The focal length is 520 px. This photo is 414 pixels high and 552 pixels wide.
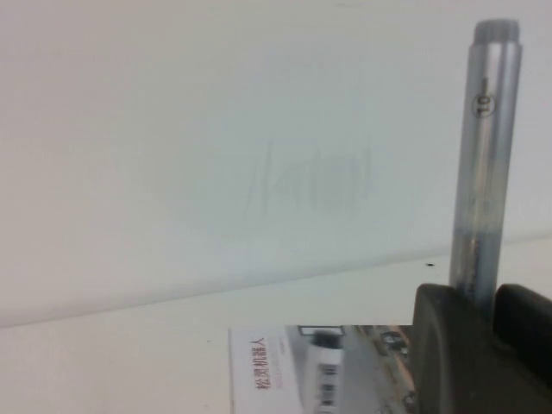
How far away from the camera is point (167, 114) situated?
0.422m

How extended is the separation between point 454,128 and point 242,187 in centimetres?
21.8

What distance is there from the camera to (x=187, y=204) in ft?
1.522

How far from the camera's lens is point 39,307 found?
1.517ft

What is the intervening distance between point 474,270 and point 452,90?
417 millimetres

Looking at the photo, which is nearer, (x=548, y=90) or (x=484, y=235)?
(x=484, y=235)

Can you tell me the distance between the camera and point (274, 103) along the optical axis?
446 mm

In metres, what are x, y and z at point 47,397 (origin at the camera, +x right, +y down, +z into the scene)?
(-0.159, 0.131, 0.376)

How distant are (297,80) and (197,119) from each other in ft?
0.295

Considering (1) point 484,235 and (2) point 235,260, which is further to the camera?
(2) point 235,260

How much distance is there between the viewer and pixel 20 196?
16.37 inches

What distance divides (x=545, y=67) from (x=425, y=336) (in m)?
0.498

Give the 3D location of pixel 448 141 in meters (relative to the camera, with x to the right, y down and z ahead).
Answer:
(0.176, -0.071, 0.521)

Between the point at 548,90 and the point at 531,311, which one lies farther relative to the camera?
the point at 548,90

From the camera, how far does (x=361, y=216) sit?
0.532m

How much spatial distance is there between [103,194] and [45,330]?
0.130 metres

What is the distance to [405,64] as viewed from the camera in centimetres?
46.7

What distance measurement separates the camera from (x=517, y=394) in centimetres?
6.9

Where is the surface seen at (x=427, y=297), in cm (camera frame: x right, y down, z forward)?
(3.1, 1.7, 10.5)

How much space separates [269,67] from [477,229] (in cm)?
34.2

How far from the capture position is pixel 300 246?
0.524 meters
